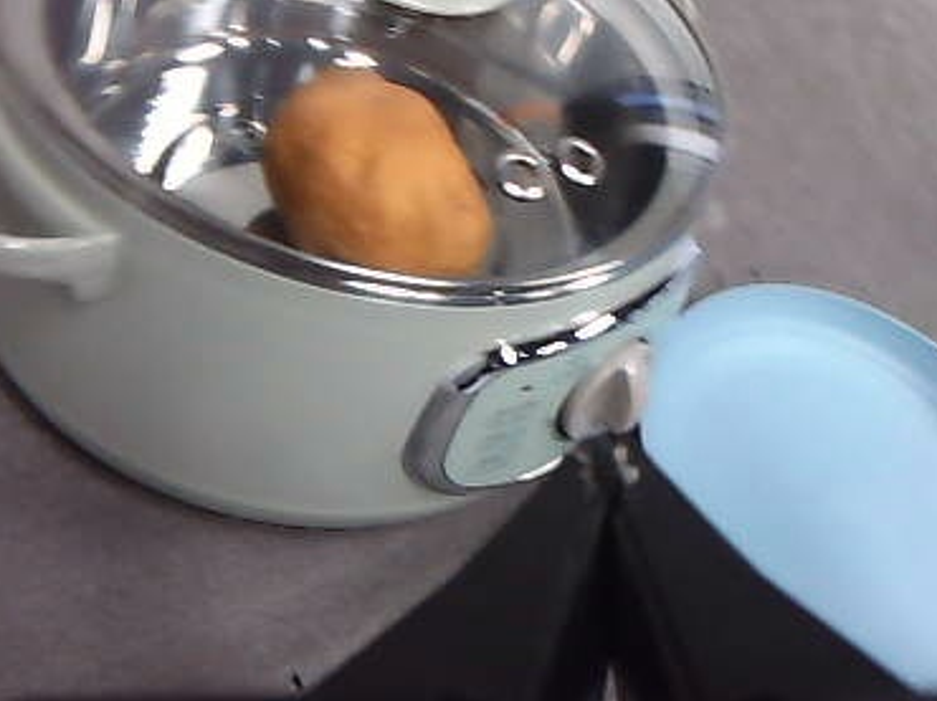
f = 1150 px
1. Looking through the wrist camera, on which side of the gripper would you not find the potato at pixel [378, 170]: right or left? Return JSON.
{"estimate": "right"}
2. If the gripper pulled the potato at pixel [378, 170] sideways toward itself, which way would the potato at pixel [378, 170] slide, left or right, from the camera's view? Return JSON.
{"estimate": "right"}
